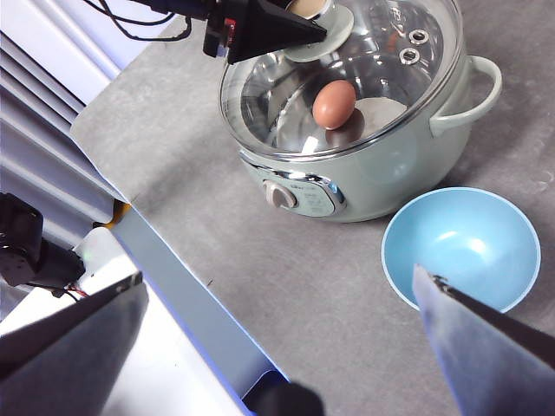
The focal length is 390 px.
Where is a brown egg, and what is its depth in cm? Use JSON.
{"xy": [334, 105], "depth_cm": 41.9}
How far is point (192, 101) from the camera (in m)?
0.671
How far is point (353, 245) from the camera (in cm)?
42.4
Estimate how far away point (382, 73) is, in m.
0.442
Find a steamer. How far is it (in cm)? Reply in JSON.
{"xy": [363, 170], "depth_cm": 33.5}
